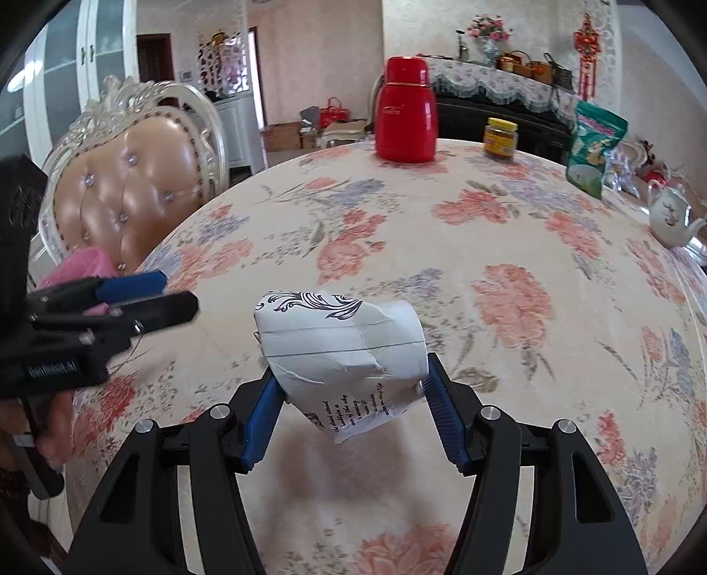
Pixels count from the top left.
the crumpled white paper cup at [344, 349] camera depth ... 9.9 cm.
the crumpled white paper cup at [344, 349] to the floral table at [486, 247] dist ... 25.9 cm.
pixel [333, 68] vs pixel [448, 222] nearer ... Pixel [448, 222].
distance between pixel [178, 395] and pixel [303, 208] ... 29.0 cm.
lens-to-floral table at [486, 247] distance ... 29.1 cm.
